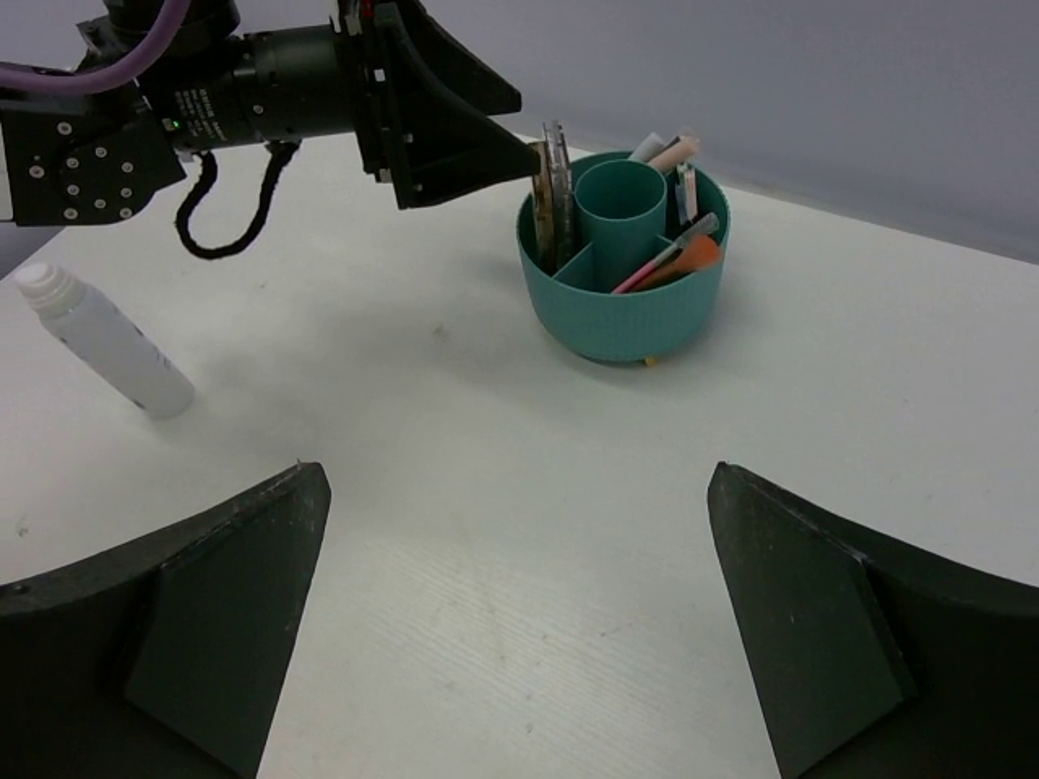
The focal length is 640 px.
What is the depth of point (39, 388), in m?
0.570
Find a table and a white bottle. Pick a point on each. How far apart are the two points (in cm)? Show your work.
Table: pixel (487, 536), depth ≈ 43.3 cm
White bottle: pixel (106, 341), depth ≈ 45.3 cm
Difference across the image ≈ 30.5 cm
Depth difference = 45.3 - 43.3 = 2.0 cm
Distance = √(difference across the image² + depth difference²) = √(30.5² + 2.0²) = 30.6 cm
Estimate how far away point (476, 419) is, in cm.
48.5
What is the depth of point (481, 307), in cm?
54.7
